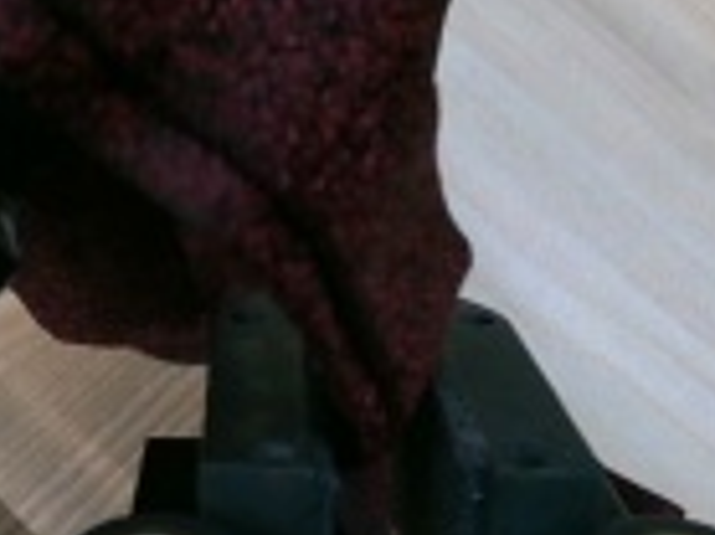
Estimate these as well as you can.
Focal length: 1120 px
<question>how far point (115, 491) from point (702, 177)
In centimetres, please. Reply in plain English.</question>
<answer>Measured point to point, point (115, 491) and point (702, 177) are 14.7 cm apart.</answer>
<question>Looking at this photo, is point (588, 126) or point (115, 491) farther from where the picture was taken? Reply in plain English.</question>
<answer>Of point (588, 126) and point (115, 491), the more distant from the viewpoint is point (588, 126).</answer>
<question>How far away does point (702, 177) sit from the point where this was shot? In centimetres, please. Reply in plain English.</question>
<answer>The picture puts point (702, 177) at a depth of 26.1 cm.</answer>
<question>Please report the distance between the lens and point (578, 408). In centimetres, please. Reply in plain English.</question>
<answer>From the lens, point (578, 408) is about 24.5 cm away.</answer>
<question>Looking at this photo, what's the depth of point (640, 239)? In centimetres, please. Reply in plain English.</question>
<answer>Point (640, 239) appears at a camera distance of 25.6 cm.</answer>
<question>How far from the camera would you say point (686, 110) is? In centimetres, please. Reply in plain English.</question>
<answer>Relative to the camera, point (686, 110) sits at a depth of 26.4 cm.</answer>
